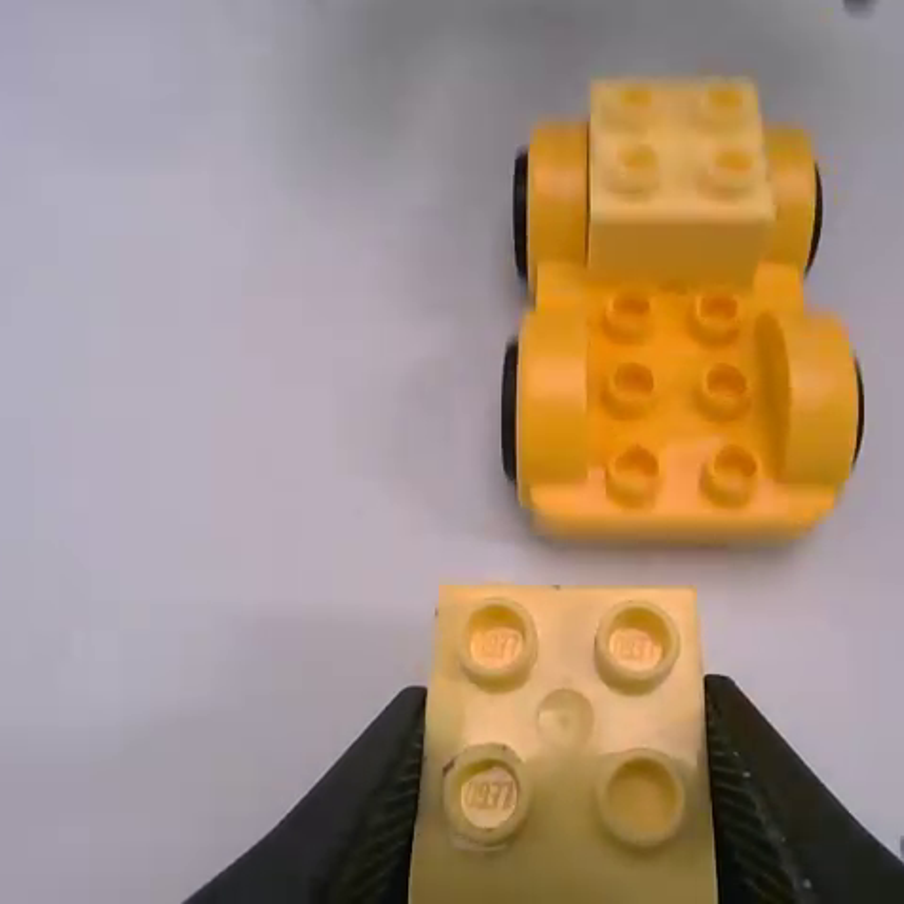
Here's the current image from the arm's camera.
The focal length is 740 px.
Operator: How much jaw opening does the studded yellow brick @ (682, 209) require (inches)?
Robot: 1.2 in
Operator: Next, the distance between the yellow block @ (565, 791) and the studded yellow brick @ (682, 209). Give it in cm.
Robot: 9.4 cm
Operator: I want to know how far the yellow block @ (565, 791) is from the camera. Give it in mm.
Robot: 79 mm
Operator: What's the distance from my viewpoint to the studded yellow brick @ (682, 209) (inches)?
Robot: 5.0 in
